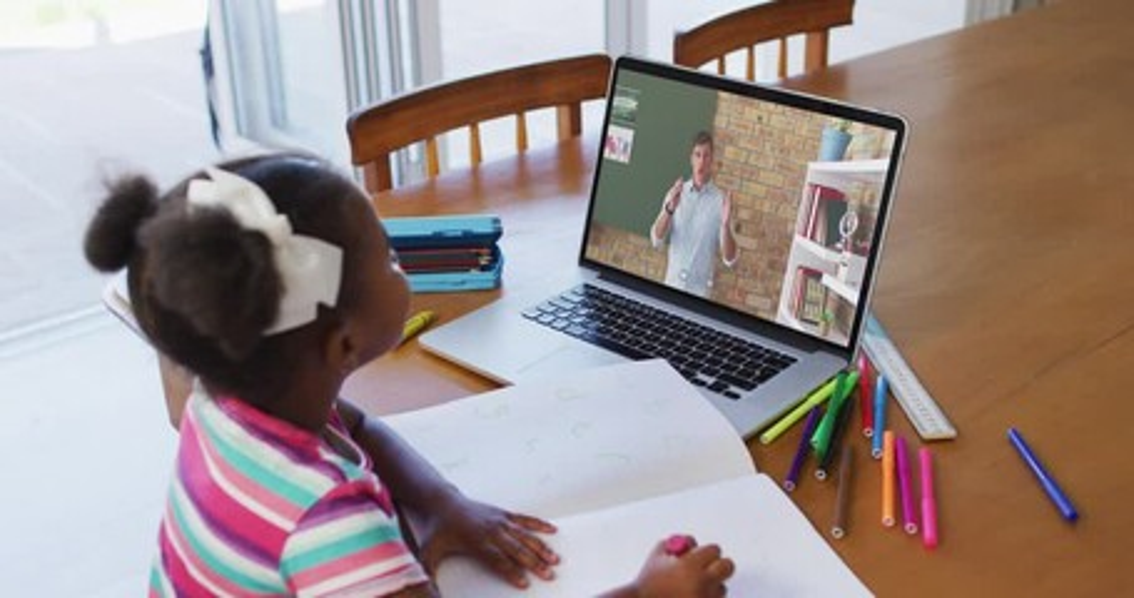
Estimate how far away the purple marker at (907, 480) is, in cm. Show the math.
Opposite edges: (900, 437), (911, 534)
Physical size across the line of sight ≈ 7.5 cm
Apparent size = √((911 − 900)² + (534 − 437)²) = 98 px
Focal length ≈ 1310 px
Distance = focal length × physical size ÷ apparent size = 1310 × 7.5 ÷ 98 = 100.3 cm
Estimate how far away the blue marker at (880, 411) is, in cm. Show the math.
Opposite edges: (882, 374), (876, 458)
Physical size across the line of sight ≈ 7.0 cm
Apparent size = √((882 − 876)² + (458 − 374)²) = 84 px
Distance = focal length × physical size ÷ apparent size = 1310 × 7.0 ÷ 84 = 109.2 cm
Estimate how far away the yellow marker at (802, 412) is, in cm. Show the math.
Opposite edges: (760, 443), (837, 380)
Physical size across the line of sight ≈ 8.3 cm
Apparent size = √((837 − 760)² + (443 − 380)²) = 99 px
Distance = focal length × physical size ÷ apparent size = 1310 × 8.3 ÷ 99 = 109.8 cm
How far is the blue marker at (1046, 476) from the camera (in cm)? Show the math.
Opposite edges: (1010, 427), (1075, 522)
Physical size across the line of sight ≈ 8.9 cm
Apparent size = √((1075 − 1010)² + (522 − 427)²) = 115 px
Distance = focal length × physical size ÷ apparent size = 1310 × 8.9 ÷ 115 = 101.4 cm
